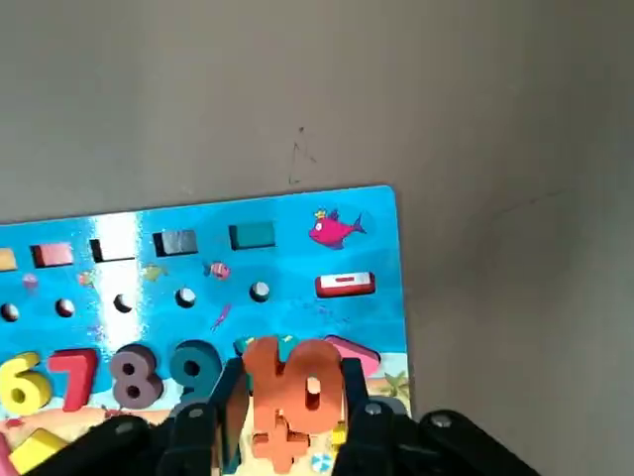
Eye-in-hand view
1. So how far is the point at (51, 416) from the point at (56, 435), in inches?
0.5 inches
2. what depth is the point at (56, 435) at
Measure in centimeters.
24.2 centimeters
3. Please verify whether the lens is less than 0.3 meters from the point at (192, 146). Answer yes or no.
Yes
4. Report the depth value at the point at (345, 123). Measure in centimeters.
20.4 centimeters
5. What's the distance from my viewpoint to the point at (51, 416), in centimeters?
23.9 centimeters
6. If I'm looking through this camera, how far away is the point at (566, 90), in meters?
0.195 meters
